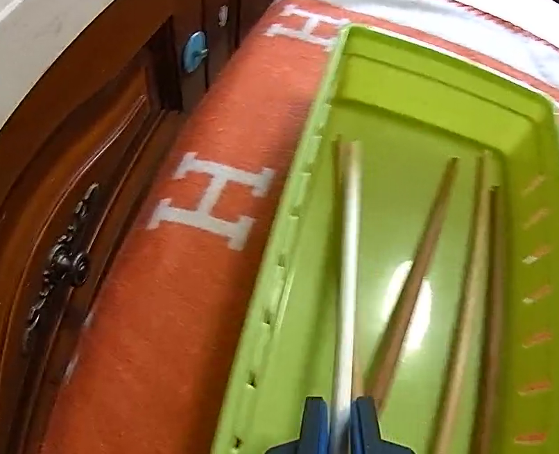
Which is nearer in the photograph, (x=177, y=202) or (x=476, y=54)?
(x=177, y=202)

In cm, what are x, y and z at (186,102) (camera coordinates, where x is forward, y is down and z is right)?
(36.8, -11.3, -8.4)

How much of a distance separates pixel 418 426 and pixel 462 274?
7.2 centimetres

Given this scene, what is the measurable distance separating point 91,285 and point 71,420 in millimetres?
142

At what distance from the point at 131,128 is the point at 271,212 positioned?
16.6 centimetres

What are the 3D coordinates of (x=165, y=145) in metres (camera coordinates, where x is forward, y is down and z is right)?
(0.352, -0.072, -0.097)

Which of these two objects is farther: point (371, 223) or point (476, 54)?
point (476, 54)

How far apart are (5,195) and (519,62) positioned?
34.6cm

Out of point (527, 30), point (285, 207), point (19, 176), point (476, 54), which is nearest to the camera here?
point (285, 207)

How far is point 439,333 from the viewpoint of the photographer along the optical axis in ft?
0.538

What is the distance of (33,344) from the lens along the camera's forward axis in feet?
0.703

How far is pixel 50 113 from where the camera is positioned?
189 millimetres

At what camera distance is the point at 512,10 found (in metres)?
0.332

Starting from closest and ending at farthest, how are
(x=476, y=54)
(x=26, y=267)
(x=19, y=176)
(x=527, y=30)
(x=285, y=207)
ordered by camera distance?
(x=285, y=207) → (x=19, y=176) → (x=26, y=267) → (x=476, y=54) → (x=527, y=30)

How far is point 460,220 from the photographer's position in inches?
7.59

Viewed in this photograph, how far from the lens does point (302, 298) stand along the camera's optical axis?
167 millimetres

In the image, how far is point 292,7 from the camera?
27.3 centimetres

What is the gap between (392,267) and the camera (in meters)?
0.177

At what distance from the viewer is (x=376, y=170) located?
0.203 metres

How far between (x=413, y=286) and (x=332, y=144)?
8.1 centimetres

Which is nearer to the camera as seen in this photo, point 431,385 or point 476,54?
point 431,385

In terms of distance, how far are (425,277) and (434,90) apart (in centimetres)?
10.1

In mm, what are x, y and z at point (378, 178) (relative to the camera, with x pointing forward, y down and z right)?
(201, -24, 47)
